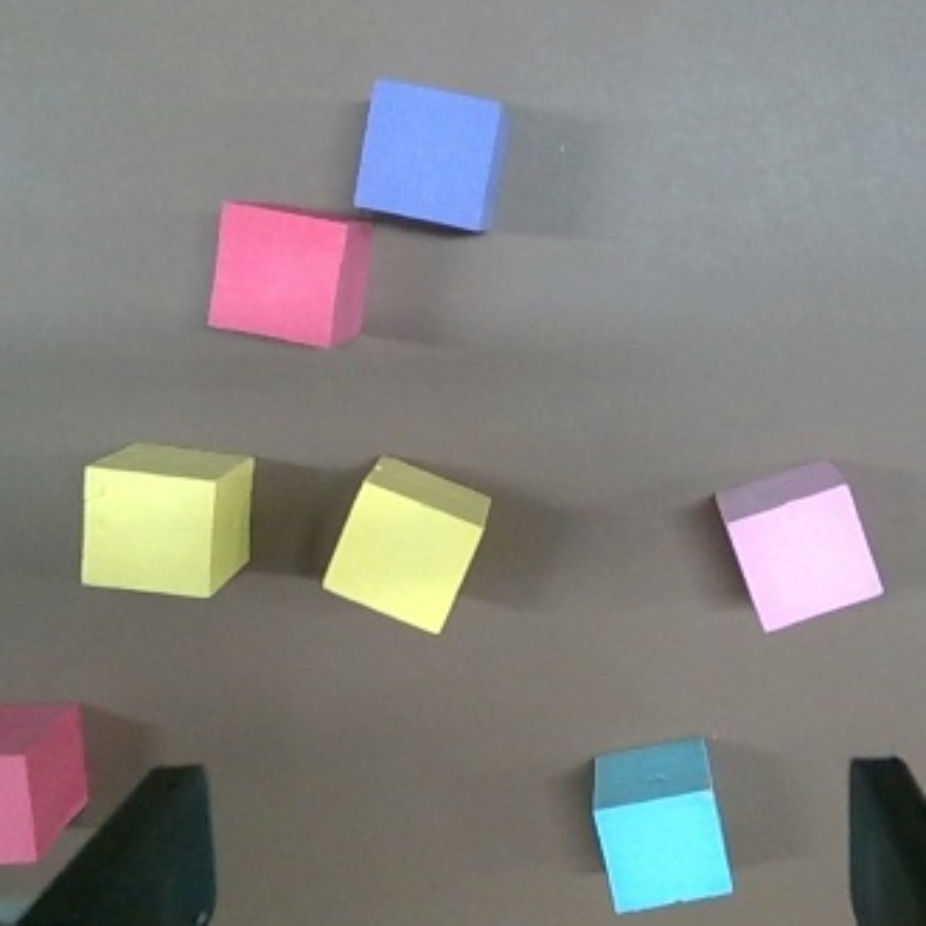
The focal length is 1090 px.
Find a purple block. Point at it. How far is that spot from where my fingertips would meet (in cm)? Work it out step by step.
Where the fingertips would meet: pixel (532, 775), depth ≈ 16.4 cm
Purple block: pixel (795, 523), depth ≈ 52.7 cm
Ahead = object depth − fingertip depth = 52.7 − 16.4 = 36.3 cm
Right of the fingertips ≈ 10.3 cm
Down from the fingertips ≈ 0.9 cm
Straight-line distance = √(ahead² + right² + down²) = √(36.3² + 10.3² + 0.9²) = 37.7 cm
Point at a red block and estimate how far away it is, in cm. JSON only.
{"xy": [1, 781], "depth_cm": 54.1}
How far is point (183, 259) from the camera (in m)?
0.567
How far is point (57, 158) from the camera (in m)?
0.559
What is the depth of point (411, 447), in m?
0.581
